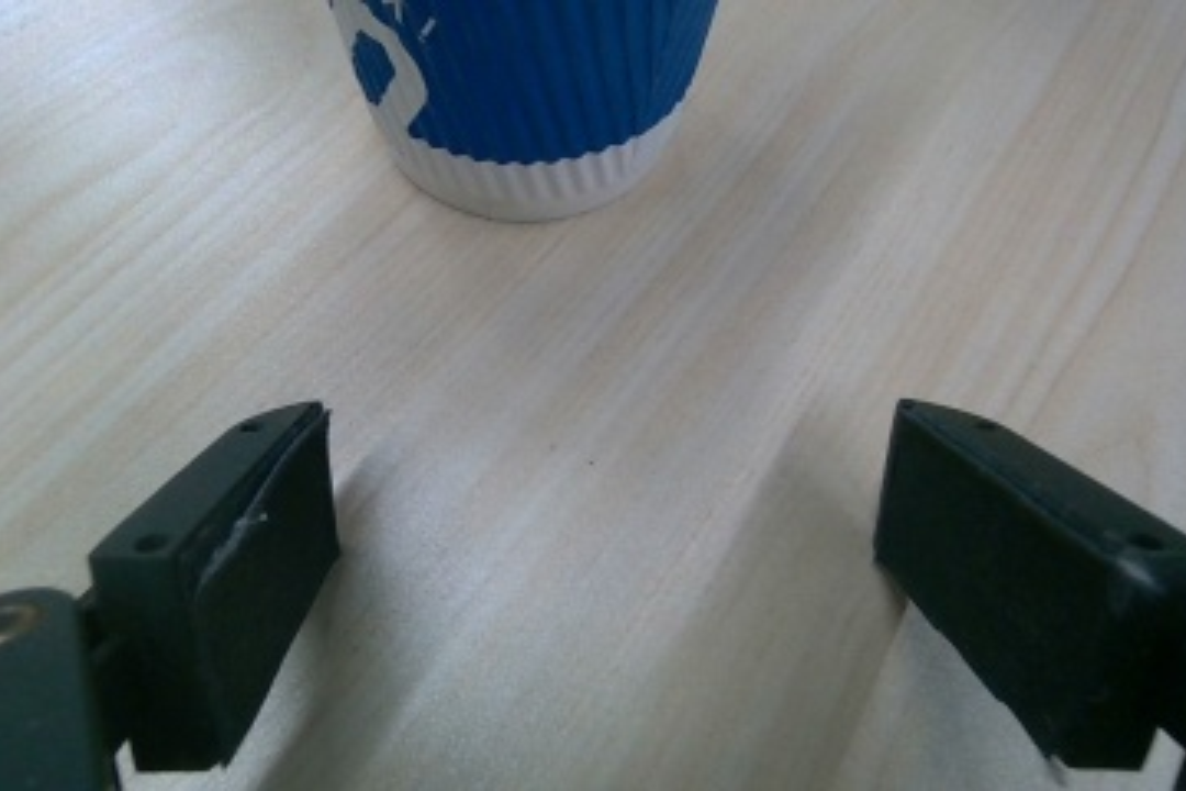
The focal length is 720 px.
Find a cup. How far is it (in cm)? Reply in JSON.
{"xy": [525, 90], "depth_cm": 10.1}
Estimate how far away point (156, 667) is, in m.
0.061
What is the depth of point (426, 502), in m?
0.107
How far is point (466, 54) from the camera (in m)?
0.097
